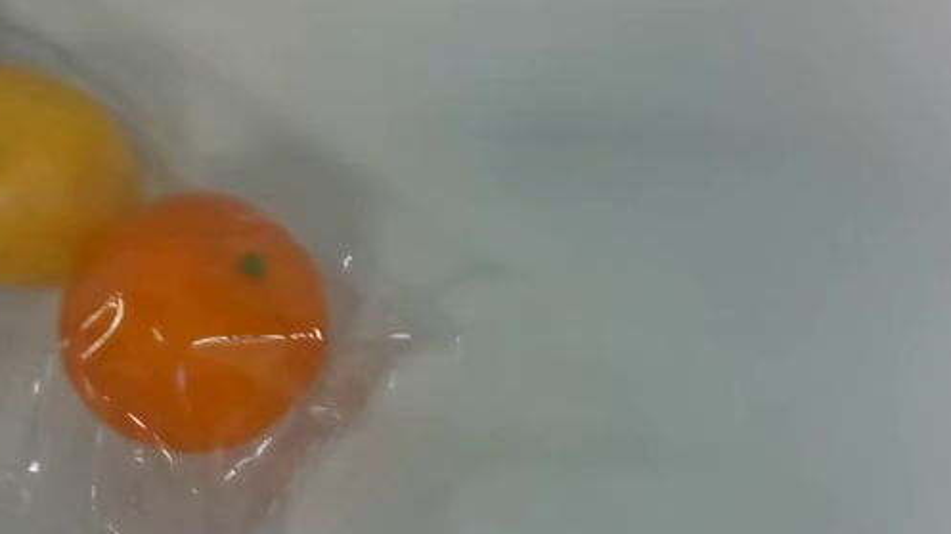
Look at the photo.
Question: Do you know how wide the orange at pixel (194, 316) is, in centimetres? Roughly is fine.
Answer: Approx. 8 cm

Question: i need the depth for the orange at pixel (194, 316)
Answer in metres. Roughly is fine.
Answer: Approx. 0.32 m

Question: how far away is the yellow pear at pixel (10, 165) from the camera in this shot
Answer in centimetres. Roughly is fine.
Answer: Approx. 34 cm

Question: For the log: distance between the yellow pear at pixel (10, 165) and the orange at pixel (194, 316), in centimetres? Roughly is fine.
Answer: Approx. 8 cm

